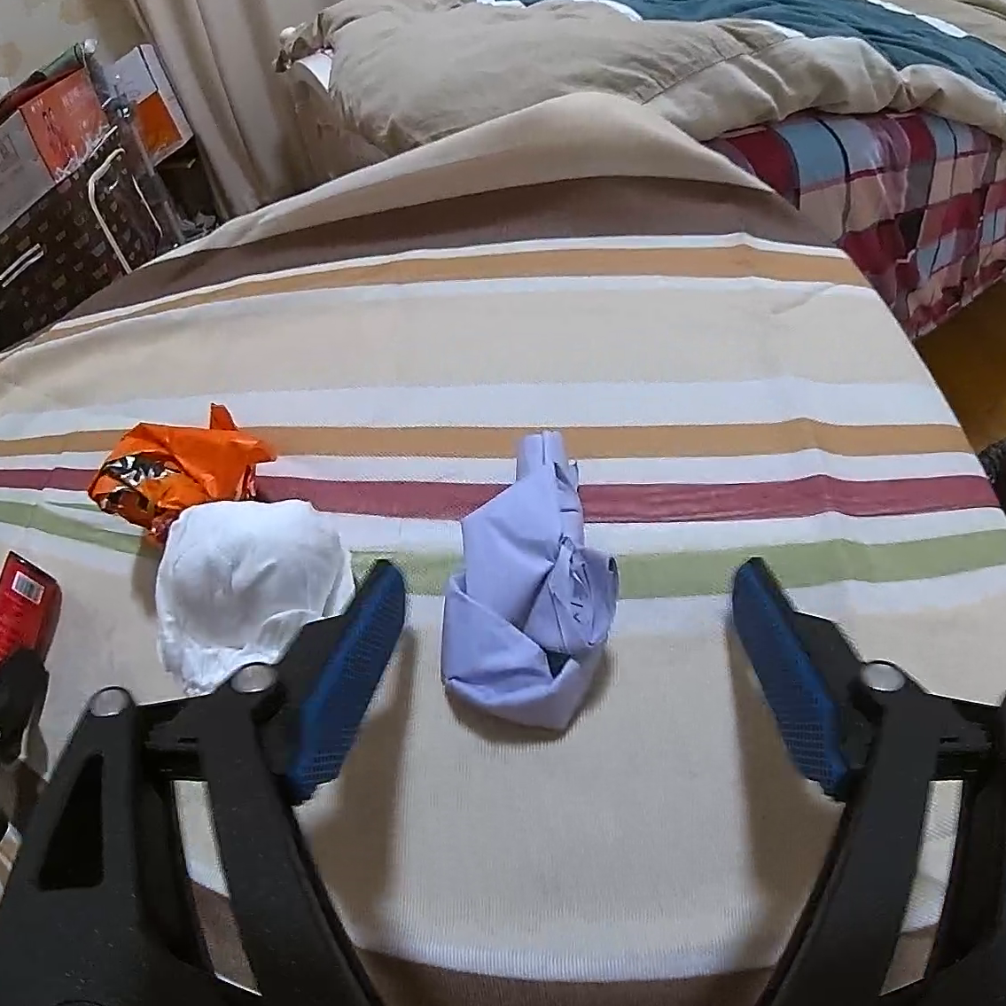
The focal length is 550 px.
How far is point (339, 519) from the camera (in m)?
0.145
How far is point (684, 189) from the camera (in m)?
0.223
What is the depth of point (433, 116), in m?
0.322
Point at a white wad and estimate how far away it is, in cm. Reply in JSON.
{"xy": [245, 576], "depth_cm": 9.9}
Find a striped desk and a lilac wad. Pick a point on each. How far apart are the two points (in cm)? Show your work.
Striped desk: pixel (658, 876), depth ≈ 8.4 cm
Lilac wad: pixel (530, 619), depth ≈ 10.3 cm
Offset across the image ≈ 6.0 cm
Depth offset = 10.3 - 8.4 = 1.9 cm
Distance = √(offset across the image² + depth offset²) = √(6.0² + 1.9²) = 6.3 cm
